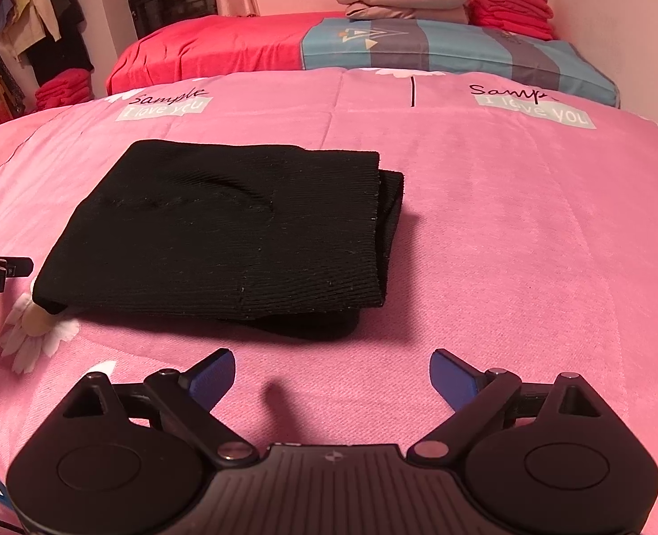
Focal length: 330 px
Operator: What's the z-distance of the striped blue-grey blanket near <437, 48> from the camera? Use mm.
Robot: The striped blue-grey blanket near <437, 48> sits about 760 mm away.
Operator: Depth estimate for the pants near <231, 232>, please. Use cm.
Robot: 19.7 cm.
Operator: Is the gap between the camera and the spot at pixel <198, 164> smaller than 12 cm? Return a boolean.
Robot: False
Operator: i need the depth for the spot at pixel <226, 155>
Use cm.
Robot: It's 24.6 cm away.
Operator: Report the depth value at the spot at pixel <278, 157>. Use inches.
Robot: Somewhere near 9.1 in.
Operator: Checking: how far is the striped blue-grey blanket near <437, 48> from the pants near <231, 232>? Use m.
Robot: 0.896 m
